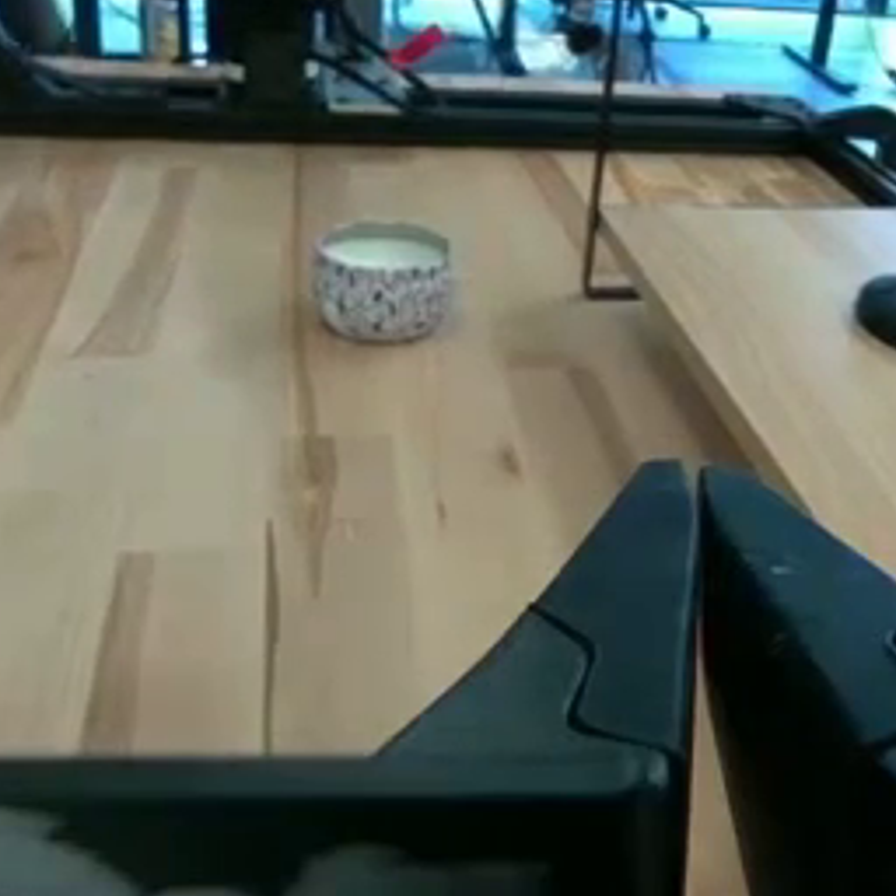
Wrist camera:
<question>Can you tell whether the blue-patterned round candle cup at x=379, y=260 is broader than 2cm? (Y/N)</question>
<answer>Y.</answer>
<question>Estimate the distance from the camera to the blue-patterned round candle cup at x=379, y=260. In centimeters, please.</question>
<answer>50.2cm.</answer>
